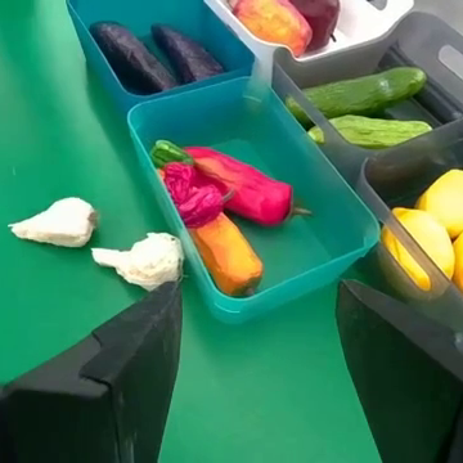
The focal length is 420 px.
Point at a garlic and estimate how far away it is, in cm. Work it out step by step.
Location: (62, 226)
Edge pixels: (21, 222), (95, 222)
Size in the image = 95 − 21 = 74 px
Actual size ≈ 6.0 cm
Distance from the camera = focal length × actual size ÷ size in the image = 420 × 6.0 ÷ 74 = 34.1 cm
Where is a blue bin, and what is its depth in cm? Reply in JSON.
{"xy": [207, 26], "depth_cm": 42.2}
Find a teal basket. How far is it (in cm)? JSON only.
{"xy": [308, 248], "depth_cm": 34.6}
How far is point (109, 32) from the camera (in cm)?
43.4
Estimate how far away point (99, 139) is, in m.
0.400
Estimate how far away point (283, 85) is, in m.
0.355
